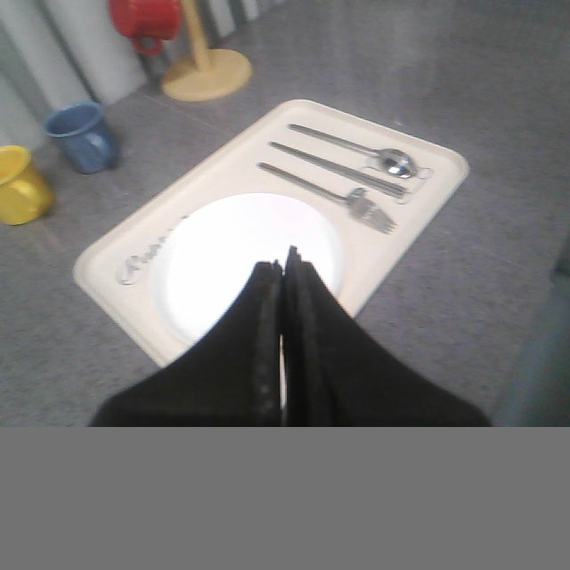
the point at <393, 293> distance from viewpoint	393 mm
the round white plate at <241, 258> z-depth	436 mm
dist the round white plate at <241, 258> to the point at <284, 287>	335 mm
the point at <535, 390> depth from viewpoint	324 mm
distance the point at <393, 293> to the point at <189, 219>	218 mm
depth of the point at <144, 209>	497 mm
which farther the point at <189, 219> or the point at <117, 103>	The point at <117, 103>
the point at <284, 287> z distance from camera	107 mm
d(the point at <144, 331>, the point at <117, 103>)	434 mm
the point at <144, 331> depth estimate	391 mm
